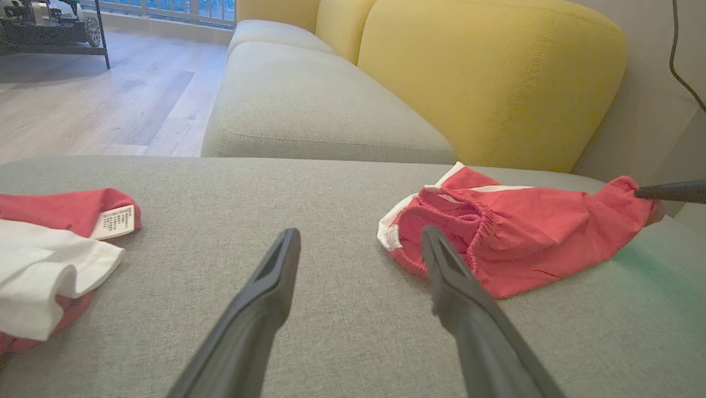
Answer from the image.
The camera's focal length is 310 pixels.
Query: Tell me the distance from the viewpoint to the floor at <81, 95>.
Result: 146.1cm, roughly.
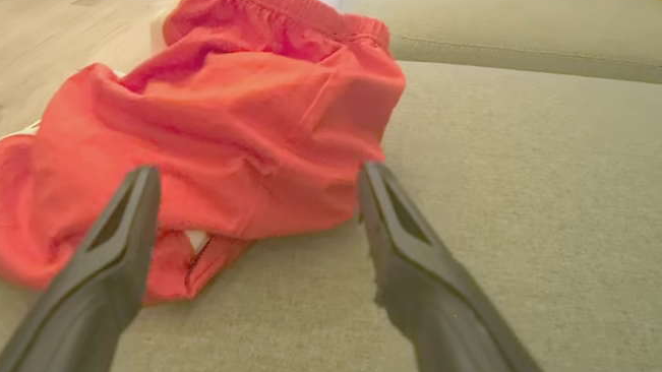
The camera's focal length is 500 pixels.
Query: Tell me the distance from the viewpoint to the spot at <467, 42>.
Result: 70.0cm, roughly.
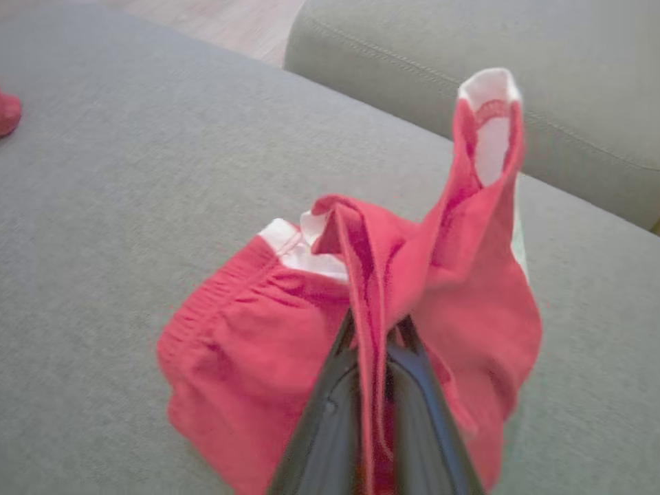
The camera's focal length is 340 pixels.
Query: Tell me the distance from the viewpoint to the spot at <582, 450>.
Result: 16.3cm, roughly.
